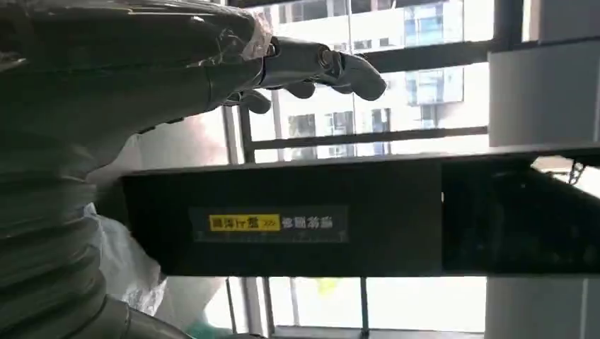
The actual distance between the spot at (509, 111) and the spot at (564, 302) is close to 1.34 meters.
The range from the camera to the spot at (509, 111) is 2.05 meters.
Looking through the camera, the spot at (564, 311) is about 2.00 meters away.
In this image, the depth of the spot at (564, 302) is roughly 2.00 meters.
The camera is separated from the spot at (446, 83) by 2.33 meters.
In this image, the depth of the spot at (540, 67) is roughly 1.99 meters.
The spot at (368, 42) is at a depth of 2.41 meters.
